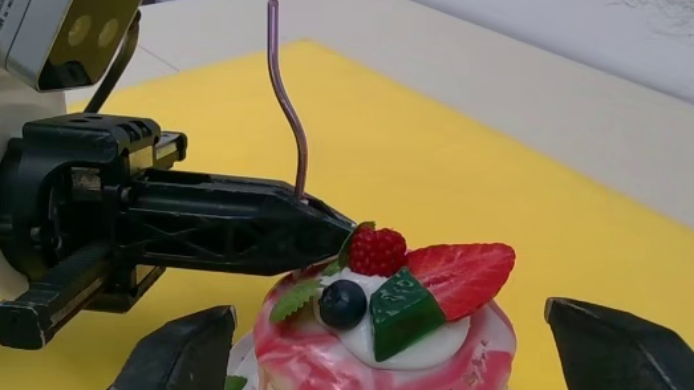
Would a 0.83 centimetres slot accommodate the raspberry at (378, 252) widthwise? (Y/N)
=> N
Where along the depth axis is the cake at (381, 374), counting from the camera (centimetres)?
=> around 14.4 centimetres
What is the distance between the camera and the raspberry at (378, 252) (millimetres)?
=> around 158 millimetres
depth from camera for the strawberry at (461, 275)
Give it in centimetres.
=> around 15.4 centimetres
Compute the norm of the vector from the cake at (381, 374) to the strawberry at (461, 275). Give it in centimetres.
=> around 3.8 centimetres
